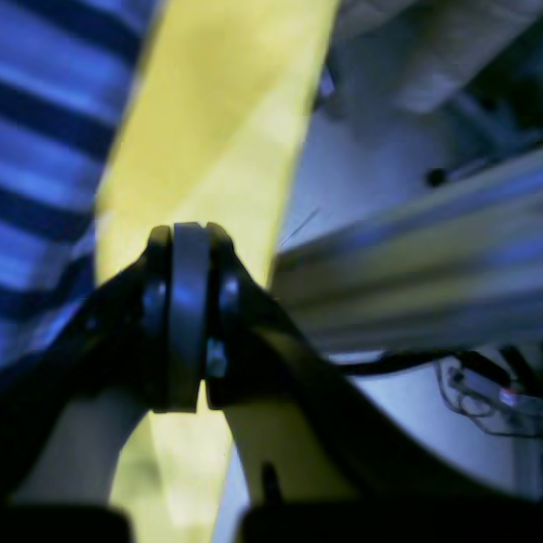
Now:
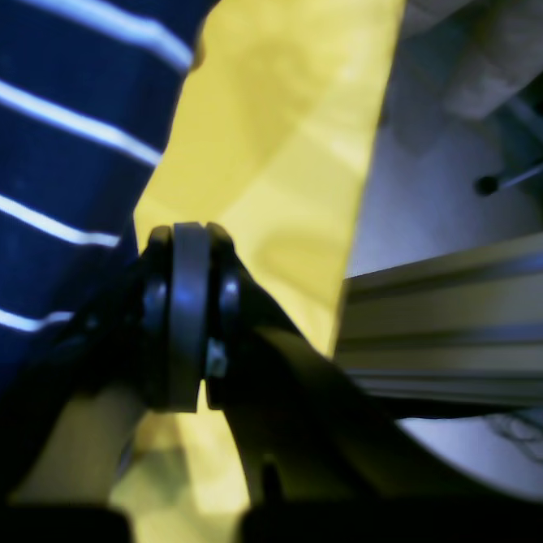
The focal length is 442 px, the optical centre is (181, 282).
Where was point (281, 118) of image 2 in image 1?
[229, 114]
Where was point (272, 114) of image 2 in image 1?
[221, 110]
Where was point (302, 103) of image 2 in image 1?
[247, 100]
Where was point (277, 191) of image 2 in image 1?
[228, 177]
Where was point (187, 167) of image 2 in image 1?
[146, 157]
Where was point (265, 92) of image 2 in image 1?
[214, 90]
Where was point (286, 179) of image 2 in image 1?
[236, 167]
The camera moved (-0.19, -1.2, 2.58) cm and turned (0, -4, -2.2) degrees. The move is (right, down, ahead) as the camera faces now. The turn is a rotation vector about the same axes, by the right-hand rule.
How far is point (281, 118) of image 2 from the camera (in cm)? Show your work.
Match in image 1: (229, 114)
Lens distortion: small
With the camera's turn undone = (229, 114) rotated by (0, 4, 2.2) degrees = (267, 115)
Shift in x = 267 - 281 = -14 px
Pixels from centre = 267 - 181 = 86 px
Depth = (focal length * move right - pixels from centre * move ahead) / shift = (442 * (-0.19) - 86 * 2.58) / (-14) = (-83.98 - 221.88) / (-14) = -305.86 / (-14) = 21.8 cm
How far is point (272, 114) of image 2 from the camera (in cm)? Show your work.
Match in image 1: (221, 110)
Lens distortion: small
With the camera's turn undone = (221, 110) rotated by (0, 4, 2.2) degrees = (259, 111)
Shift in x = 259 - 272 = -13 px
Pixels from centre = 259 - 181 = 78 px
Depth = (focal length * move right - pixels from centre * move ahead) / shift = (442 * (-0.19) - 78 * 2.58) / (-13) = (-83.98 - 201.24) / (-13) = -285.22 / (-13) = 21.9 cm
